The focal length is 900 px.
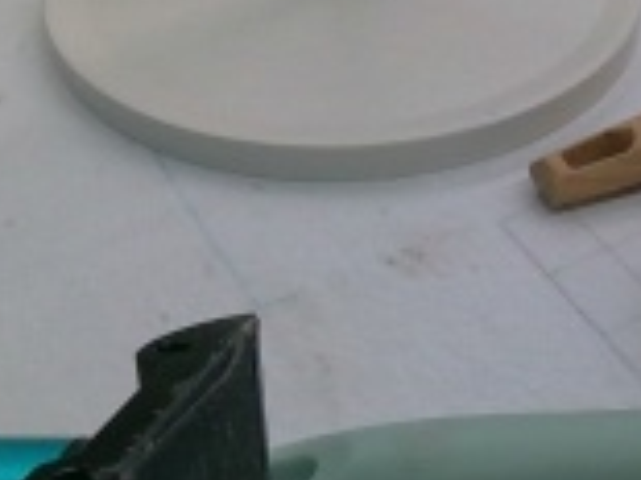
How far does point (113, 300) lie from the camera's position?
245 millimetres

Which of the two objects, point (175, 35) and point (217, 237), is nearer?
point (217, 237)

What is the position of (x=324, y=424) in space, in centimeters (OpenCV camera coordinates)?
(0.1, 4.3, 20.9)

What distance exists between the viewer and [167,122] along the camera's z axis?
0.911 ft

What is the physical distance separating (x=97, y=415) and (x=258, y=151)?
9.0 cm

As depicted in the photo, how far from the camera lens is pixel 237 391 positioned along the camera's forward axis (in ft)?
0.317

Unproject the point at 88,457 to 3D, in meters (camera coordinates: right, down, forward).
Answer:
(-0.018, 0.018, 0.075)

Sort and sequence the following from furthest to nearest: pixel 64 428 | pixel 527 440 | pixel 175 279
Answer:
pixel 175 279 → pixel 64 428 → pixel 527 440

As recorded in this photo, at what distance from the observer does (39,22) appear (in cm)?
34.4

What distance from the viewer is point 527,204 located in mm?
254

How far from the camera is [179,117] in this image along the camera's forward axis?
0.278m

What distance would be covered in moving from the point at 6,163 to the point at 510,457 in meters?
0.186

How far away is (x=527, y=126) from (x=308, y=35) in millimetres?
81

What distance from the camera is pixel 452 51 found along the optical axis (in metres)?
0.292

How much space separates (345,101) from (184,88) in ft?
0.162

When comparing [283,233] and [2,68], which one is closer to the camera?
[283,233]

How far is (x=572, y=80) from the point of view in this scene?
277 millimetres

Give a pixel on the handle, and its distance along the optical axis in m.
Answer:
(556, 473), 0.168 m
